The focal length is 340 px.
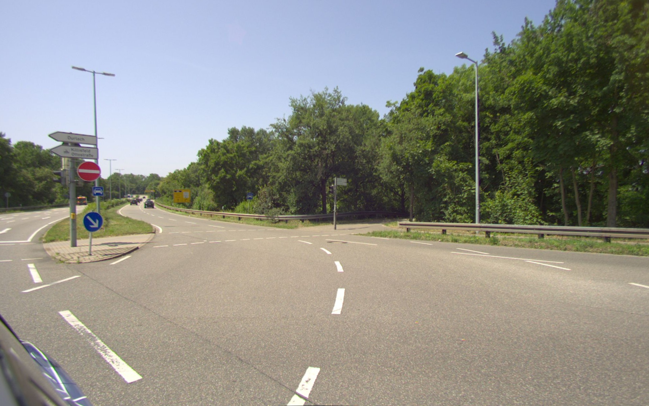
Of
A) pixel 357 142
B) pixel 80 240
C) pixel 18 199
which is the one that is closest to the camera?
pixel 80 240

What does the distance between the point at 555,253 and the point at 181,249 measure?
1257 centimetres

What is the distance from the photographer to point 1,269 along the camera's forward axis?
27.6 ft

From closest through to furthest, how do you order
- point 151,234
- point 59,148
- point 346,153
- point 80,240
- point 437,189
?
point 59,148, point 80,240, point 151,234, point 437,189, point 346,153

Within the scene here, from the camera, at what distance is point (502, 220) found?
1764 centimetres

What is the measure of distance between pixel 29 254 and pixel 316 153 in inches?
700

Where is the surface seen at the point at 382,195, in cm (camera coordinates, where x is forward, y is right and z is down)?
(4275, 804, -80)

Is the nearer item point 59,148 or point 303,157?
point 59,148

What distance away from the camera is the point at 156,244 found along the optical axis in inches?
531

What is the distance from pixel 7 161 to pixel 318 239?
245ft

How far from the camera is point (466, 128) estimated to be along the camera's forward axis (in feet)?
91.2

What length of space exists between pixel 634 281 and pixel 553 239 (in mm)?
6644

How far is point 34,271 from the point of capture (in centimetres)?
816

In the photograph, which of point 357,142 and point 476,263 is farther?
point 357,142

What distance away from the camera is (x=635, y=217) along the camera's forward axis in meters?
17.8

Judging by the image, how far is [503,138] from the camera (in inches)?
963

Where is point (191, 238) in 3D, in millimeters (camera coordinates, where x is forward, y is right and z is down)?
(16030, -6078, 1700)

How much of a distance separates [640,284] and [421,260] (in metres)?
4.39

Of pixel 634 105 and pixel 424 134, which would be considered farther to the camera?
pixel 424 134

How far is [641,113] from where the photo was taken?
1333cm

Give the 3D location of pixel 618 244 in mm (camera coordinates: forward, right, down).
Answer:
(11209, 9952, 1373)

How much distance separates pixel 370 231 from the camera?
21332mm

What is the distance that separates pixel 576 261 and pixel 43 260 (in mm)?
15362
